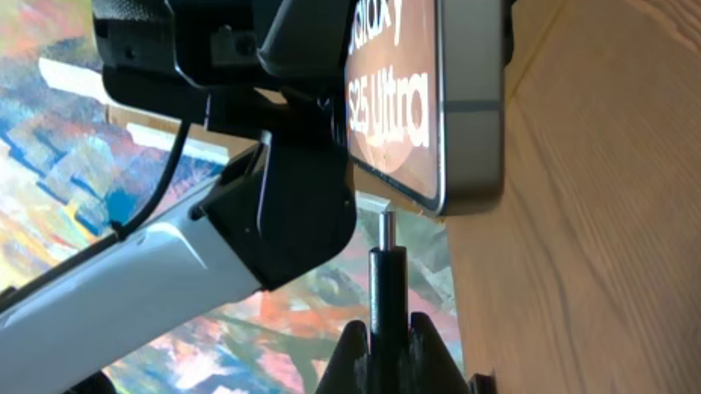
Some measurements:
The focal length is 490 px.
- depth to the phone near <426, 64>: 6 cm
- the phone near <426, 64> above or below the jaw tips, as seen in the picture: above
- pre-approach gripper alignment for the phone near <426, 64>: right: 1 cm; up: 6 cm
